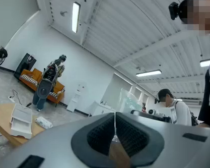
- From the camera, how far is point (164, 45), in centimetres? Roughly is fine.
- Looks like 137 centimetres.
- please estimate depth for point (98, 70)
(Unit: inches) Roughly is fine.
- It's roughly 150 inches from the lens.
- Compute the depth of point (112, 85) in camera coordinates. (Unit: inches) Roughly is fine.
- The camera is 162 inches from point (112, 85).
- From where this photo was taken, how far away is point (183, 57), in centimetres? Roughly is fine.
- 136 centimetres or so.
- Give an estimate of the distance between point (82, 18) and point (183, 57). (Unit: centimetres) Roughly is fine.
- I'd say 329 centimetres.
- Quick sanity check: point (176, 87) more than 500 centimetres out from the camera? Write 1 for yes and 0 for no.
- 0
